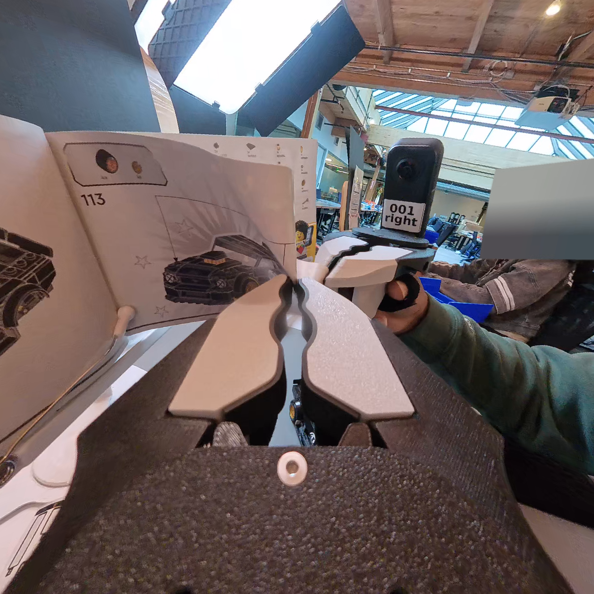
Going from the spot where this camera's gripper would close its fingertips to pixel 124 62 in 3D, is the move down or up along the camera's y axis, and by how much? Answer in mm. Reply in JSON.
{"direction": "up", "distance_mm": 177}

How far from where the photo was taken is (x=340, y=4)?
375mm

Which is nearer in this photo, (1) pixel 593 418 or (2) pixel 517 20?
(1) pixel 593 418

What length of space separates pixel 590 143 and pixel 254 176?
23.280ft

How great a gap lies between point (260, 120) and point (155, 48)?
236 mm

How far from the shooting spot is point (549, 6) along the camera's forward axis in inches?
109.70

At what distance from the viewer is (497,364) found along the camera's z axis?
1.008 ft

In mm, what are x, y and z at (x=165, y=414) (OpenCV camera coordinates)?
(-33, 29, 62)

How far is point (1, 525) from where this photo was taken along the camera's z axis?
19.2 cm

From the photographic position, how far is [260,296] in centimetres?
10.7

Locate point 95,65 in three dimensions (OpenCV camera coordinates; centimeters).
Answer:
(-13.8, -15.8, 17.0)

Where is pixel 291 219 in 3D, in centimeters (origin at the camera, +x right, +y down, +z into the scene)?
(-0.2, -3.7, 11.9)

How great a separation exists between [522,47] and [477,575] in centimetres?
581.9

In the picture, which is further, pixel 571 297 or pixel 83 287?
pixel 571 297

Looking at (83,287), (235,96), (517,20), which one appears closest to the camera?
(83,287)

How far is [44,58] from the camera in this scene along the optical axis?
13.7 cm

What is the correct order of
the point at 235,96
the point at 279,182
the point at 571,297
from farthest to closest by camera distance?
the point at 571,297
the point at 235,96
the point at 279,182

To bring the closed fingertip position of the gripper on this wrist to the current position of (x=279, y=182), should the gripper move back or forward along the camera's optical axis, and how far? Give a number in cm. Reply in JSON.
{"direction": "back", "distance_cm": 3.1}

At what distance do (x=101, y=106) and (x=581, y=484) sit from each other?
0.674 m

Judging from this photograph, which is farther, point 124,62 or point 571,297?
point 571,297

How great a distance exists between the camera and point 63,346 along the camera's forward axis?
0.414ft

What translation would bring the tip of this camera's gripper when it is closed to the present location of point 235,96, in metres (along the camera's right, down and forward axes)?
(-0.109, -0.352, 0.305)

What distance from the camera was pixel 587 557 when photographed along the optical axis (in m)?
0.277

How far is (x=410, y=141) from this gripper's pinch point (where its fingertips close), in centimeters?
17.3

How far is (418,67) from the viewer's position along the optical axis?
4.081 meters

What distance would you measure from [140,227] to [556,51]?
5.828 m

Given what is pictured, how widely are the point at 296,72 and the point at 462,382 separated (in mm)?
557
